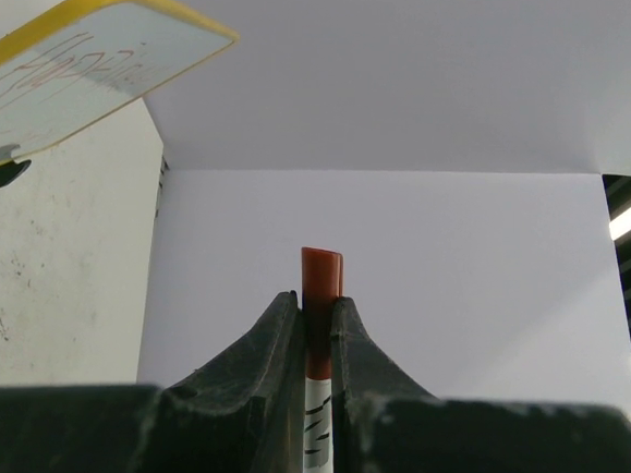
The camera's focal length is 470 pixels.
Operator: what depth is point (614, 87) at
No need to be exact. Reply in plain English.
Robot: Roughly 750 millimeters.
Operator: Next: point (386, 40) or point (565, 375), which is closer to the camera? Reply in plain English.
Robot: Point (386, 40).
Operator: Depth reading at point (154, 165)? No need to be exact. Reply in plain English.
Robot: Roughly 854 millimeters from the viewpoint.
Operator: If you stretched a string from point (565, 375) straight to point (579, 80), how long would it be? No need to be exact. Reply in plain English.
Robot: It's about 508 millimeters.
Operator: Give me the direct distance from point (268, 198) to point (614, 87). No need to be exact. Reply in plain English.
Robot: Roughly 646 millimeters in a straight line.
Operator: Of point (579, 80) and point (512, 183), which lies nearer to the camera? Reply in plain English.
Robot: Point (579, 80) is closest.
